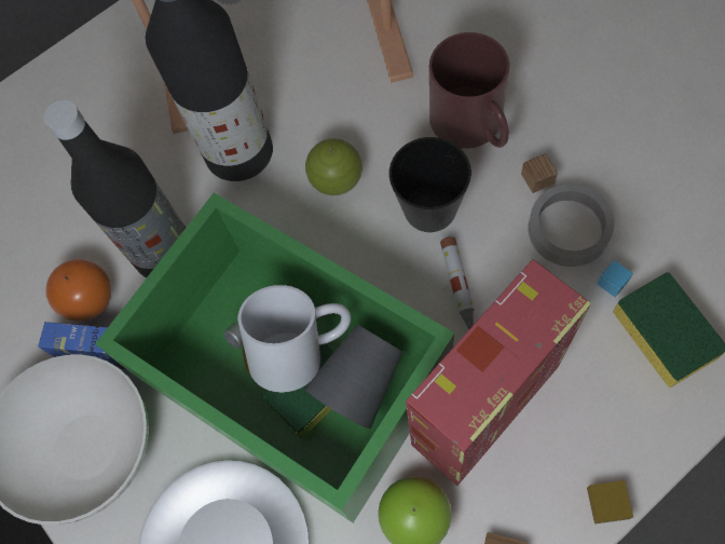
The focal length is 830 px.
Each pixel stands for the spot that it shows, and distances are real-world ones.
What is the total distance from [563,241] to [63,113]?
22.12 inches

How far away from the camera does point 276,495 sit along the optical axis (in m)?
0.87

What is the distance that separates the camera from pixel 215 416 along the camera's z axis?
0.80 metres

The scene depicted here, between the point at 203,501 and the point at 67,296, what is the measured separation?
10.67 inches

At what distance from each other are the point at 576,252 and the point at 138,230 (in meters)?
0.48

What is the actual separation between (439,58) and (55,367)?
0.56 meters

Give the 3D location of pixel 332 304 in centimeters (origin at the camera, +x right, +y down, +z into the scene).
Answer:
(-2.9, 3.2, 81.3)

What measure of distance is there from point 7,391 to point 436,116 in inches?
22.54

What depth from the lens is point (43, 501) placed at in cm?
88.1

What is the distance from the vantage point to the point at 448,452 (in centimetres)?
74.9

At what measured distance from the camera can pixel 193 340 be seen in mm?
956

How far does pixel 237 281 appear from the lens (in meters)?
0.98

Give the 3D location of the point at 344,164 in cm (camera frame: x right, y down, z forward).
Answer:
(-2.1, -12.5, 96.4)

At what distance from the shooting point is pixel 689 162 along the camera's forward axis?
995 mm

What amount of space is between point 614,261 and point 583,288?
47 millimetres

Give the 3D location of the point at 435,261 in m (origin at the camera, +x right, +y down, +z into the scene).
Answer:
(0.085, -0.012, 0.973)

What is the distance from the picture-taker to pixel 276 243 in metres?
0.86

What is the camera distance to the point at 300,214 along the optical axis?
3.313 feet
